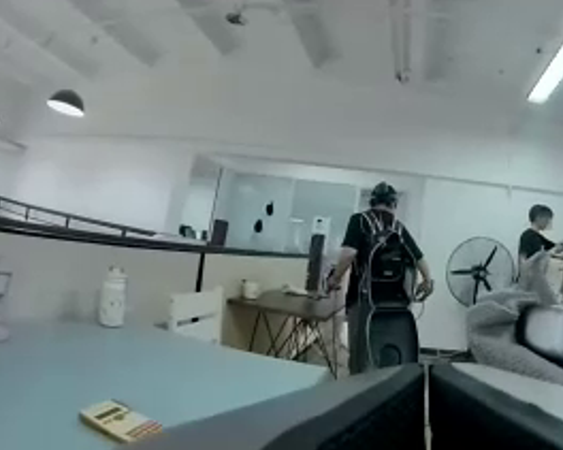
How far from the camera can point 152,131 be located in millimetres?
5069

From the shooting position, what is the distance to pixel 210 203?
508.0 centimetres

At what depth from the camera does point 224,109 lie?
471.6 cm

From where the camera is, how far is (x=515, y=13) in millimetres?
2046

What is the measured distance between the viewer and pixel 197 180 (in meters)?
5.132

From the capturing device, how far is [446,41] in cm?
284.3

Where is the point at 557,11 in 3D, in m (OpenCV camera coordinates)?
(2.226, -1.951, 1.756)

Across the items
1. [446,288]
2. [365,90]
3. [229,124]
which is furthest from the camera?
[229,124]

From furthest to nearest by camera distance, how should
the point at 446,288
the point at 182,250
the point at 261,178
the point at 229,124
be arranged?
the point at 261,178, the point at 229,124, the point at 446,288, the point at 182,250

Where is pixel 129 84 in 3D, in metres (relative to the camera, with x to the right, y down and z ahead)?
(-2.625, -2.198, 5.308)

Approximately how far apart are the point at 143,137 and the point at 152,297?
4.337 meters

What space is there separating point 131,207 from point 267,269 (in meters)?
3.436

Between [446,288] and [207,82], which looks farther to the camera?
[207,82]

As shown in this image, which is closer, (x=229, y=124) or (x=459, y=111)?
(x=459, y=111)

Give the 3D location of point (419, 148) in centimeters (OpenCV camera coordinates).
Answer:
(164.4, -96.8, 366.8)

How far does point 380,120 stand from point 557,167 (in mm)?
2409

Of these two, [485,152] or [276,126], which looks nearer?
[485,152]

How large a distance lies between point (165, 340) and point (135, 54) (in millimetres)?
4891

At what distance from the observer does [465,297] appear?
2.959 m

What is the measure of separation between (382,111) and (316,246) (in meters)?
1.926

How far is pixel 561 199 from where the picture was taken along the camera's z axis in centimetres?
287.8

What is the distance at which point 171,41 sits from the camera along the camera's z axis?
4585 mm

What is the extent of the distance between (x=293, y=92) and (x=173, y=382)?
4.252 meters
